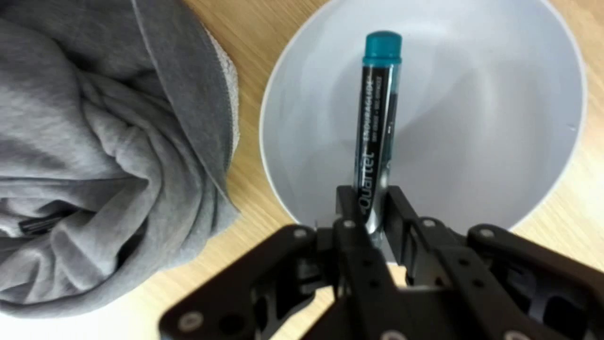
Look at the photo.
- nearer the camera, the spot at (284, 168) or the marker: the marker
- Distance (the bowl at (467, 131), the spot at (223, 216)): 181 mm
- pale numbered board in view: no
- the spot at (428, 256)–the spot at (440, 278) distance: 10 mm
